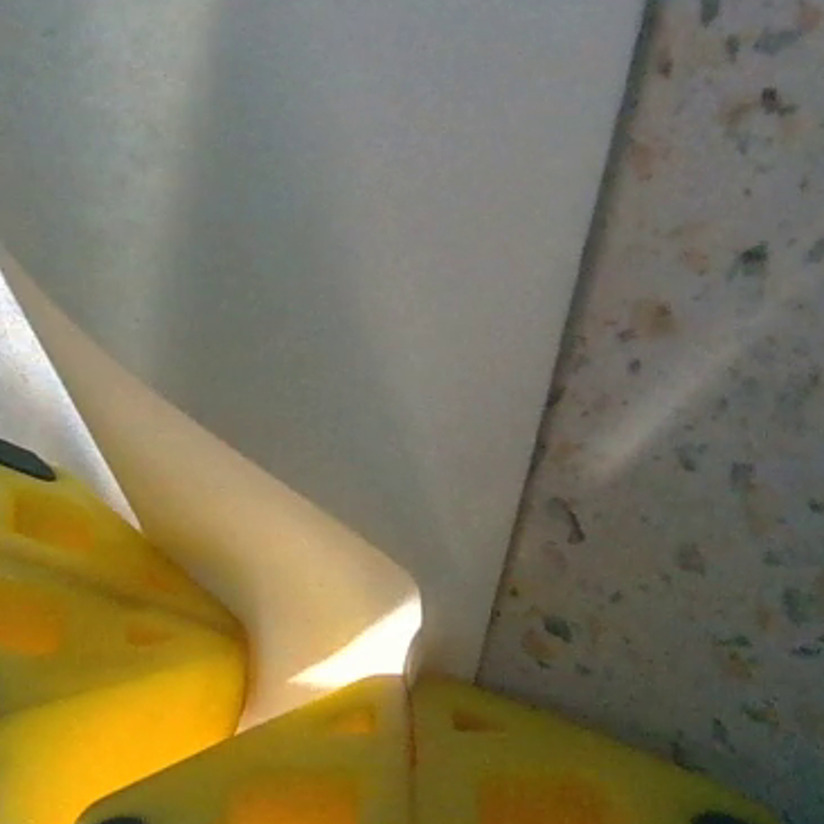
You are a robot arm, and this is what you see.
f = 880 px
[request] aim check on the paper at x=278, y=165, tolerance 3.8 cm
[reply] no
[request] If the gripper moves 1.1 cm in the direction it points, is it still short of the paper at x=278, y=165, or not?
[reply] yes
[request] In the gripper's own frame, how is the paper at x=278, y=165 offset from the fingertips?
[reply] left 1.4 cm, up 5.3 cm and forward 2.3 cm
